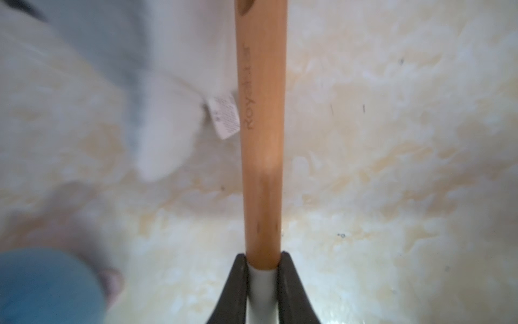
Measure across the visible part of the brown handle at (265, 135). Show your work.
True span ≈ 1.6 cm
Edges: (240, 135), (283, 135)
Apparent span = 283 - 240 = 43 px
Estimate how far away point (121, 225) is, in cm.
15.5
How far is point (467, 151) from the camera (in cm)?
14.0
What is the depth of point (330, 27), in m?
0.156
